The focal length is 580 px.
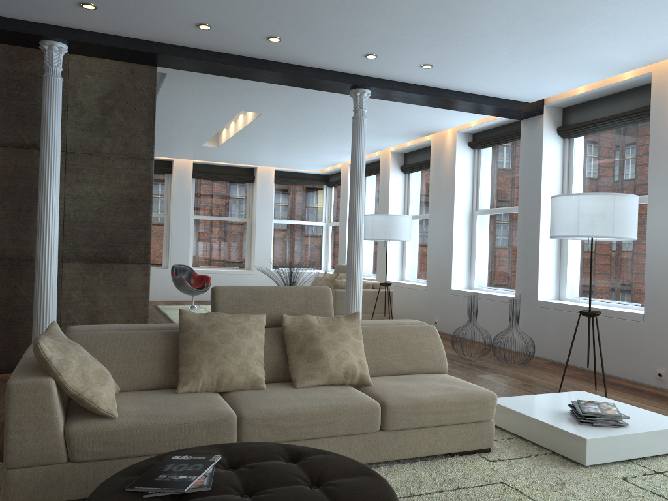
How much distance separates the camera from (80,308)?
5352mm

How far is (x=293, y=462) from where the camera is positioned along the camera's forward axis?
2.30 m

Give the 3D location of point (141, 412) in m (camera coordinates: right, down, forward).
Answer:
(-0.91, 0.77, 2.74)

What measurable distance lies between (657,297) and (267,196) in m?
9.02

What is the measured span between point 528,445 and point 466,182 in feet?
18.3

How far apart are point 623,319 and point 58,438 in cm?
522

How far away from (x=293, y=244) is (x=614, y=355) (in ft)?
28.6

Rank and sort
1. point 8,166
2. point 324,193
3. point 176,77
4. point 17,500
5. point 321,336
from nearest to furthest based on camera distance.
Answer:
1. point 17,500
2. point 321,336
3. point 8,166
4. point 176,77
5. point 324,193

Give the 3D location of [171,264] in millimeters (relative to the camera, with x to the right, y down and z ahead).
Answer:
(-3431, 297, 12244)

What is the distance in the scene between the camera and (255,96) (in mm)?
6936

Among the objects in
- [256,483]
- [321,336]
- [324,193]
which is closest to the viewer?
[256,483]

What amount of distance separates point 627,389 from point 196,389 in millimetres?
4124

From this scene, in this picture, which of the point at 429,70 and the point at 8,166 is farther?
the point at 429,70

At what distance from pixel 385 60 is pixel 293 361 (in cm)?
329

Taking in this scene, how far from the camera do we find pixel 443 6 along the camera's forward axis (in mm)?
4229

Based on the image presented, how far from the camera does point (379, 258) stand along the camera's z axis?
10.7 meters

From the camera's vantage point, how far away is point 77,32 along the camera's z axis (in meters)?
4.92

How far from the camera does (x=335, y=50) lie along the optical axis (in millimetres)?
5239

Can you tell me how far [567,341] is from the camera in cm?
643

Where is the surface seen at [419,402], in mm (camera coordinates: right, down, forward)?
(473, 846, 3212)

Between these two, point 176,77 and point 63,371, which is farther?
point 176,77

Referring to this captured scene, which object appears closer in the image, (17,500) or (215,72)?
(17,500)

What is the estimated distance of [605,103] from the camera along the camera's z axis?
21.0 ft
